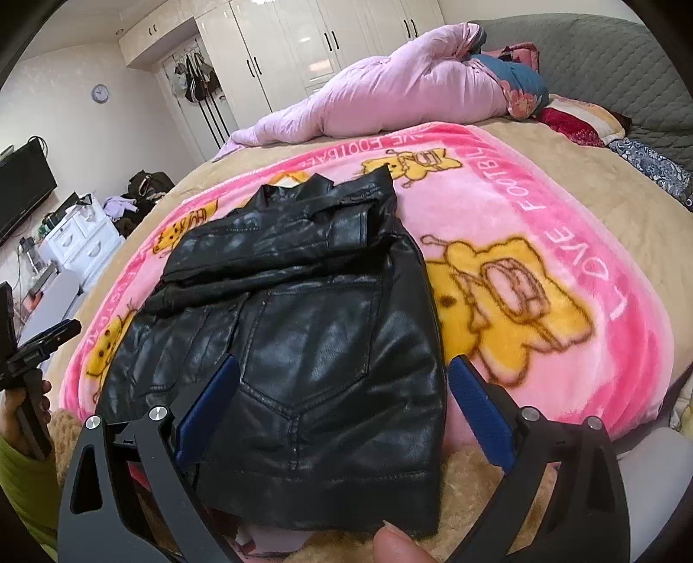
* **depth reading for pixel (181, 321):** 32.1 centimeters
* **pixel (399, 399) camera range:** 17.1 centimeters
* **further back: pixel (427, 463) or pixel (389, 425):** Pixel (389, 425)
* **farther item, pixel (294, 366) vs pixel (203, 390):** Pixel (294, 366)
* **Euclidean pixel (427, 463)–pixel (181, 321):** 34.3 centimeters
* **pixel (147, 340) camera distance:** 30.9 centimeters
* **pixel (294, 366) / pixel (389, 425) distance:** 9.9 centimeters
